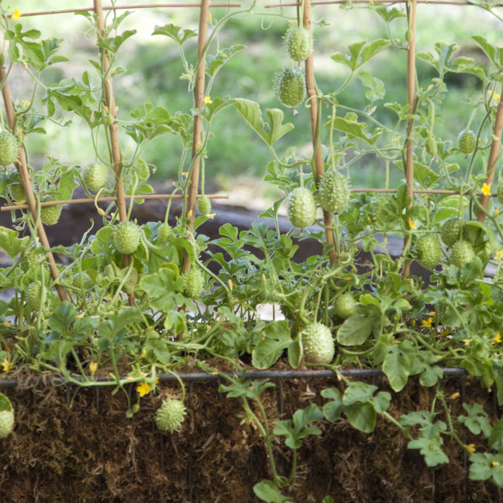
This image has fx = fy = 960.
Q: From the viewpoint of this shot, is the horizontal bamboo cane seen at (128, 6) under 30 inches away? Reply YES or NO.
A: NO
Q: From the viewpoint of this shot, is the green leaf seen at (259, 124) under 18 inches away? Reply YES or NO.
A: NO
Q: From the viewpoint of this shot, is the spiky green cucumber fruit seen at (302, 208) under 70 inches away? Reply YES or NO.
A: YES
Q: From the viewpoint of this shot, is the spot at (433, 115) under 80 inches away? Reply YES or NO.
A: YES
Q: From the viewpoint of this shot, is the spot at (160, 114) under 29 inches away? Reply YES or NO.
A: NO
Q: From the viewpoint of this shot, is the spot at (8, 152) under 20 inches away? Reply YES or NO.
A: NO
